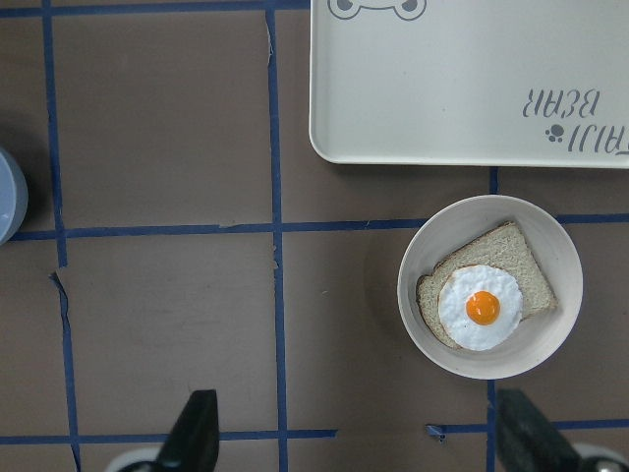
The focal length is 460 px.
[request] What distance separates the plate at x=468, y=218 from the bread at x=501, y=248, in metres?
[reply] Straight line: 0.047 metres.
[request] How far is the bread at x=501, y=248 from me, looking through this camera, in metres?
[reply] About 0.488 metres.
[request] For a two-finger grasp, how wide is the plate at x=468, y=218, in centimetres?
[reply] About 19.8 centimetres across.
